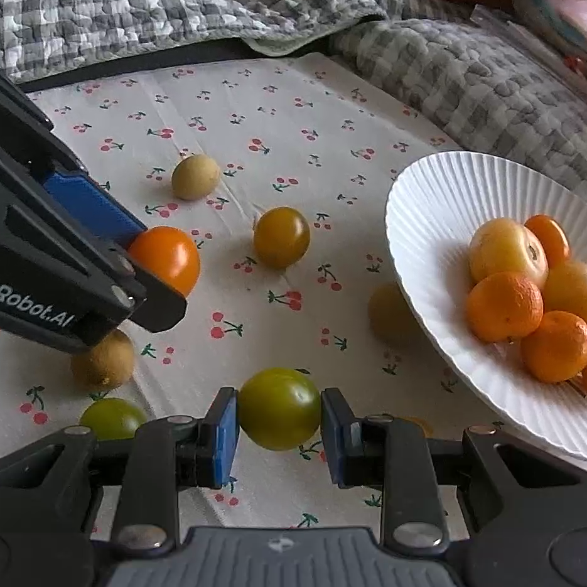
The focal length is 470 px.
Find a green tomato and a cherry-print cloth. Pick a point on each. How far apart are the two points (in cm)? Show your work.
Green tomato: pixel (280, 409), depth ≈ 13.2 cm
Cherry-print cloth: pixel (283, 129), depth ≈ 32.2 cm
Gap in the image plane ≈ 15.0 cm
Depth gap = 32.2 - 13.2 = 19.0 cm
Total distance = √(gap in the image plane² + depth gap²) = √(15.0² + 19.0²) = 24.2 cm
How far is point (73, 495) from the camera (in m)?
0.068
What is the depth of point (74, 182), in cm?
15.1
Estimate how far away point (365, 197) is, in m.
0.291
